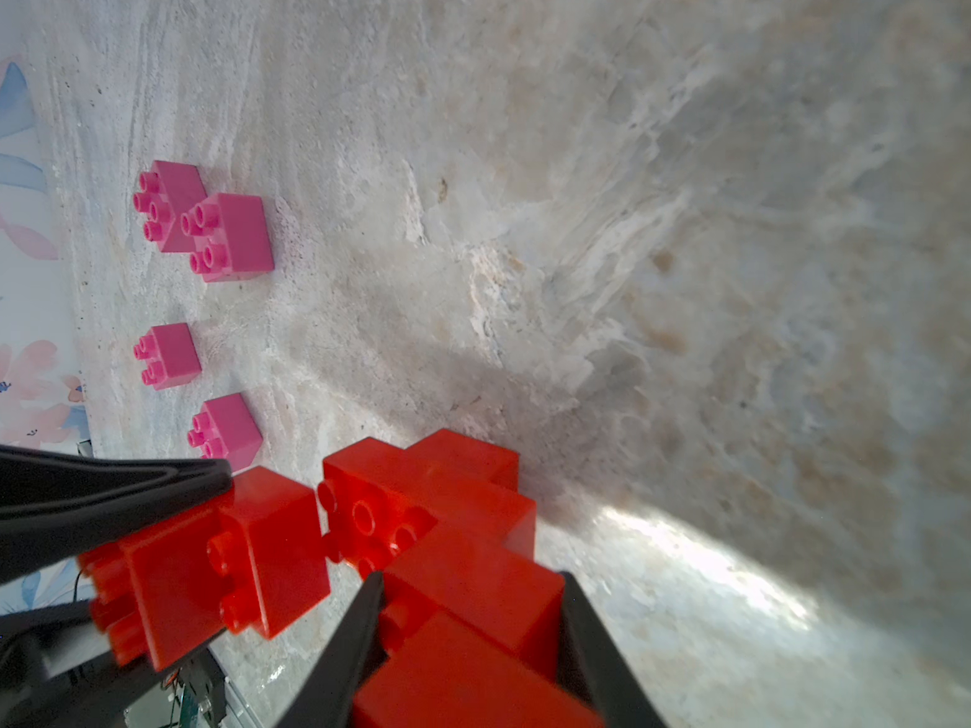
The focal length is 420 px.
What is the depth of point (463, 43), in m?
0.117
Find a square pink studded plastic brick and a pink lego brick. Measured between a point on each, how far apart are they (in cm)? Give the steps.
Square pink studded plastic brick: pixel (228, 437), depth ≈ 22.3 cm
Pink lego brick: pixel (165, 349), depth ≈ 25.6 cm
Gap in the image plane ≈ 7.3 cm
Depth gap = 25.6 - 22.3 = 3.3 cm
Straight-line distance = √(gap in the image plane² + depth gap²) = √(7.3² + 3.3²) = 8.0 cm
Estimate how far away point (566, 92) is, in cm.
10.3
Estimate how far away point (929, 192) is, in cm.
7.0
